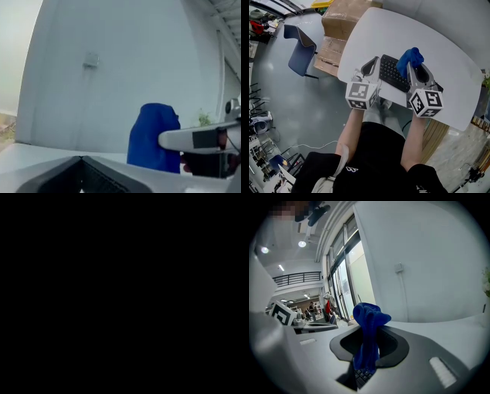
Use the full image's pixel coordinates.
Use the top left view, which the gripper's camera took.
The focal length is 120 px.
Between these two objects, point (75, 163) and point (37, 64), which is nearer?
point (75, 163)

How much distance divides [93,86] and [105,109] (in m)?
0.17

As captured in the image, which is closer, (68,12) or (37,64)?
(37,64)

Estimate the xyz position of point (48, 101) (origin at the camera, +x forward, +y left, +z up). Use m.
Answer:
(0.545, 0.379, -0.028)

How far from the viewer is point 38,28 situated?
18.62 inches

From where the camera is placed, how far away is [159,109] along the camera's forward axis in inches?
6.81

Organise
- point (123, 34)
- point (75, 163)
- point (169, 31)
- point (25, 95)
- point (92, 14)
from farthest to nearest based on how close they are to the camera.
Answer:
point (169, 31) → point (123, 34) → point (92, 14) → point (25, 95) → point (75, 163)

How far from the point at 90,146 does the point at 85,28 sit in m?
0.74

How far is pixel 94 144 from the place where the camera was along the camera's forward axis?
696 mm

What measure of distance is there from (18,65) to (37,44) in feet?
1.39

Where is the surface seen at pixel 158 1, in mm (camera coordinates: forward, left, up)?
(937, -410, 848)

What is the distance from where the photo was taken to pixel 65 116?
0.60 metres

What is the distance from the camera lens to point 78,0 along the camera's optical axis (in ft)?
1.93

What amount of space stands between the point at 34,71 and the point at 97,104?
412 millimetres

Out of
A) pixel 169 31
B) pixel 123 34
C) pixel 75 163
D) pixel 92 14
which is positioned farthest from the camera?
pixel 169 31

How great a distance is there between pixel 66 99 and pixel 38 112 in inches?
6.89

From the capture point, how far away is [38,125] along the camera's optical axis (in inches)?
20.41

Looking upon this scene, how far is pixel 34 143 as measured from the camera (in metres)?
0.51

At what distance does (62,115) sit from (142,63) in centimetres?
63.3

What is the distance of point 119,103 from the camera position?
2.503 feet

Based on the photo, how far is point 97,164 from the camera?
9.0cm

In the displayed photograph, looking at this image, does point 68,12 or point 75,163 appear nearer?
point 75,163

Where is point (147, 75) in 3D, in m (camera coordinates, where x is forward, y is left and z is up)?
(0.863, -0.192, 0.149)
